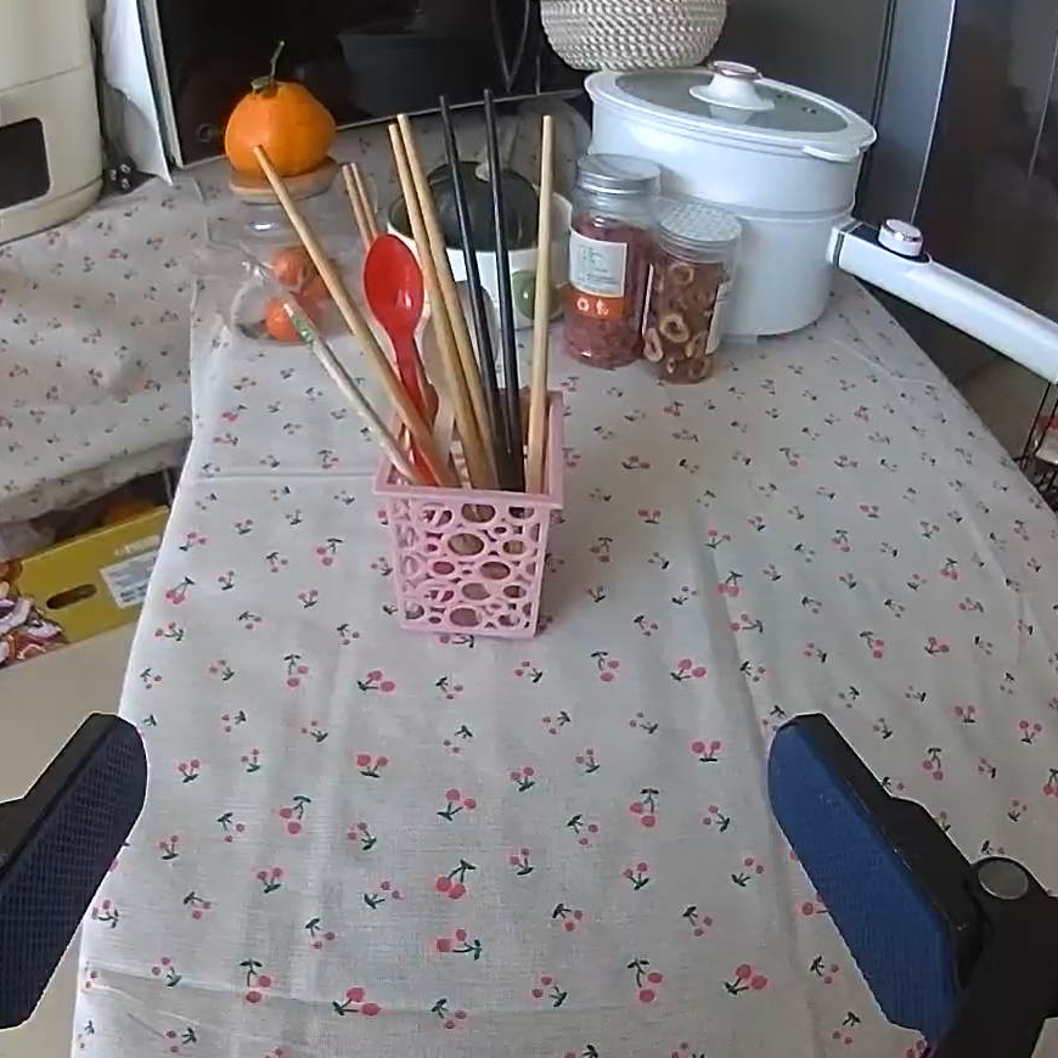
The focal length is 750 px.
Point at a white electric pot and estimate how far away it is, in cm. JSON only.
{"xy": [737, 139], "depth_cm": 43.4}
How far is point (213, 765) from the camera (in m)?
0.315
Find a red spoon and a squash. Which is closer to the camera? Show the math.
Red spoon: pixel (393, 281), depth ≈ 32.4 cm
Squash: pixel (277, 117), depth ≈ 46.4 cm
Compare the depths: 32.4 < 46.4
Answer: red spoon
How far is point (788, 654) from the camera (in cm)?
35.4
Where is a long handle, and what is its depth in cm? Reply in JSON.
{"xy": [1007, 325], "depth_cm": 41.8}
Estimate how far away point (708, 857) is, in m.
0.279
